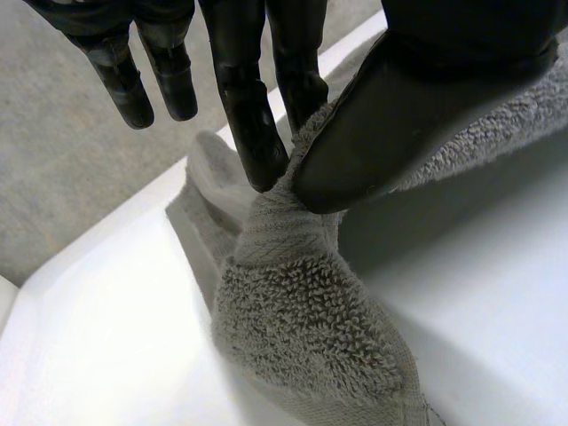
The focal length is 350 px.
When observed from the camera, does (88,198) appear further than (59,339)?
Yes

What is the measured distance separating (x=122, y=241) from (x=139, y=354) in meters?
0.227

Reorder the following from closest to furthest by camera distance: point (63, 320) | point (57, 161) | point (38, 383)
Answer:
point (38, 383) < point (63, 320) < point (57, 161)

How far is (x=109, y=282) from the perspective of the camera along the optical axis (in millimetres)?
401

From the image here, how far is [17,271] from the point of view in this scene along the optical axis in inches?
22.61

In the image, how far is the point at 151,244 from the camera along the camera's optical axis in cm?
42.1

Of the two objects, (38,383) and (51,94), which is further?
(51,94)

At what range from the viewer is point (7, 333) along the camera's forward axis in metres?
0.443

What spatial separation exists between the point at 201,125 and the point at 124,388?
1.613ft

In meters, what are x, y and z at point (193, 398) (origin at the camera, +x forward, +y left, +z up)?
(0.223, 0.059, -0.118)

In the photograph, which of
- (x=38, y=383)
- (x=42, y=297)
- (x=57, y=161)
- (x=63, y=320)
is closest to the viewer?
(x=38, y=383)

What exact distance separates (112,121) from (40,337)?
0.354m

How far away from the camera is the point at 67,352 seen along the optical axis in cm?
33.6

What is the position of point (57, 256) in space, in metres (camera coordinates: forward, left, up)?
(0.585, 0.385, -0.068)

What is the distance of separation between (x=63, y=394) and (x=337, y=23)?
2.496ft

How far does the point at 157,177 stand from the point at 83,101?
166mm

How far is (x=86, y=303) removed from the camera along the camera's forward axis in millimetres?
392

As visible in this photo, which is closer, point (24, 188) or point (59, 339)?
point (59, 339)

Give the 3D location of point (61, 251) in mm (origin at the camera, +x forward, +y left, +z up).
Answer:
(590, 381, -61)

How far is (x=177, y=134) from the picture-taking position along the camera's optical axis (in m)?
0.635

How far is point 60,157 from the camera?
0.560 m

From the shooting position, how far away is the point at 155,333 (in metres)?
0.292

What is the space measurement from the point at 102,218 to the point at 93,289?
0.790ft
